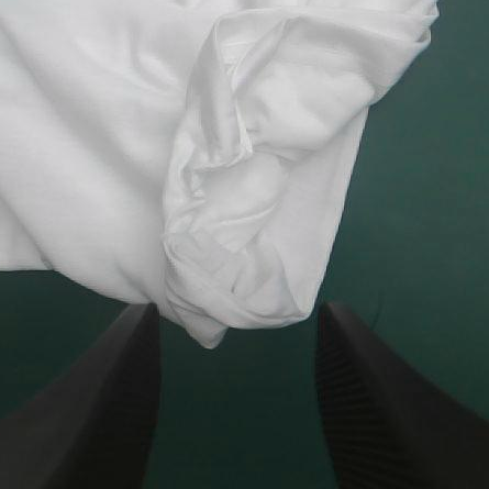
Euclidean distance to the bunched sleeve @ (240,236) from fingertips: 5.0 in
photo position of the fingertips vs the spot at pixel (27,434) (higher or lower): higher
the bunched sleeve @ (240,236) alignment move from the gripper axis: right by 0.2 in and down by 1.2 in
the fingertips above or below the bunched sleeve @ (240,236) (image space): below
